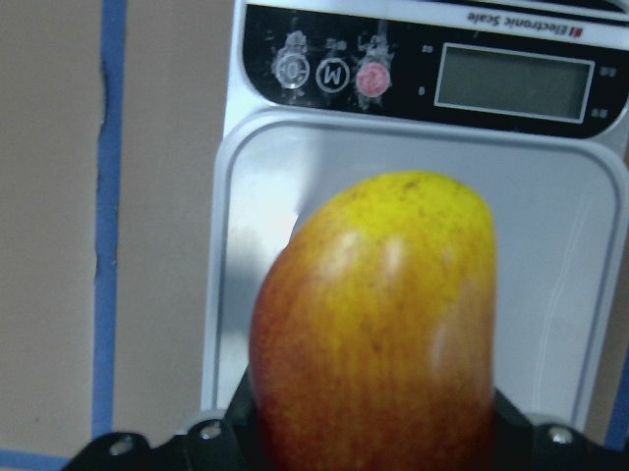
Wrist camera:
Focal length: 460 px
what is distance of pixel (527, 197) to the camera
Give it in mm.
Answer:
About 155 mm
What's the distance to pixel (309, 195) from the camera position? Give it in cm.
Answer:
About 15.7 cm
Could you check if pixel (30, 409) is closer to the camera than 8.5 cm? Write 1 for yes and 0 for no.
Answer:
0
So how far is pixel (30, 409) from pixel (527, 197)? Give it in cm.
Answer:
About 23.2 cm
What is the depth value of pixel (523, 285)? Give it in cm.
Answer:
About 16.0 cm
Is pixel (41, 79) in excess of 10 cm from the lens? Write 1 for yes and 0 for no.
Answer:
1
